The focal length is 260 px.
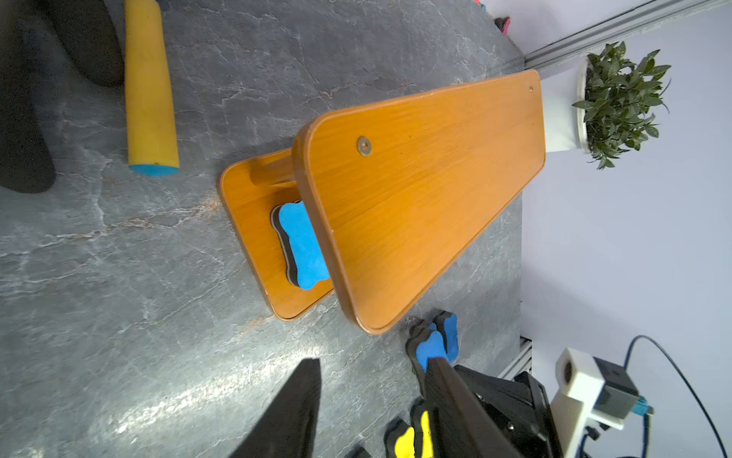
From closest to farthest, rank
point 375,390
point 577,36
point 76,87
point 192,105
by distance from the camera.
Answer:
point 76,87, point 192,105, point 375,390, point 577,36

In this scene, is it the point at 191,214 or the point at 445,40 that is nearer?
the point at 191,214

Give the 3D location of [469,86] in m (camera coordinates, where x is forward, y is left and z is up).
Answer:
(0.169, -0.066, 0.085)

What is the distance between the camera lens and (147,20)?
157 millimetres

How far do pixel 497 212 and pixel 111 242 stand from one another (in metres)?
0.269

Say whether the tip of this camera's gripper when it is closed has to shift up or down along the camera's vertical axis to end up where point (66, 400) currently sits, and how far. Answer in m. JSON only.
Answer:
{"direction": "down", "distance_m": 0.046}

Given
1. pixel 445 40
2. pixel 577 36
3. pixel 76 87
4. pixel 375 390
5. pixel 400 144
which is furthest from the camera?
pixel 577 36

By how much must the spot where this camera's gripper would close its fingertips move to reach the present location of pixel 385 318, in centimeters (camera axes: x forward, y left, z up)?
(2.8, -0.8, 0.9)

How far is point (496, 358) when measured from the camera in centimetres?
56.5

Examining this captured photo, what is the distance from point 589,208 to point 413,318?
548mm

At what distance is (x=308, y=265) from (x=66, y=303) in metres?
0.143

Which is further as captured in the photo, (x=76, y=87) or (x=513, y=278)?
(x=513, y=278)

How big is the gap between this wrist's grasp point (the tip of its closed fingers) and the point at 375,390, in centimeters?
26.1

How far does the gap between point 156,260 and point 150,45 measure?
0.420ft

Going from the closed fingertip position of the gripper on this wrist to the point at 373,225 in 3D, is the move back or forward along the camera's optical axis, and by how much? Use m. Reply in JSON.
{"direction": "forward", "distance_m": 0.020}

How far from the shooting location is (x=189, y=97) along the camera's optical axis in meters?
0.186

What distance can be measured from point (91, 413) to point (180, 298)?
0.073 m

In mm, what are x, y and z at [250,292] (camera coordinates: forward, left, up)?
(218, 100, -53)

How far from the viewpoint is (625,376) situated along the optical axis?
20.5 centimetres

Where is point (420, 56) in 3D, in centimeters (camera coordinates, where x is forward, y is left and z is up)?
(36.3, -7.3, 22.4)

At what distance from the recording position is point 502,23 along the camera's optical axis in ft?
1.830

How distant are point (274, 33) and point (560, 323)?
83.4 centimetres

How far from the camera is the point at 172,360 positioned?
0.183 metres

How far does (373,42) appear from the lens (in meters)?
0.304

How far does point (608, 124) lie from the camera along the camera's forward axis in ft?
1.393

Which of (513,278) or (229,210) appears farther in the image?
(513,278)

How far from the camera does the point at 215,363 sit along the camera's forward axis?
20.1 centimetres
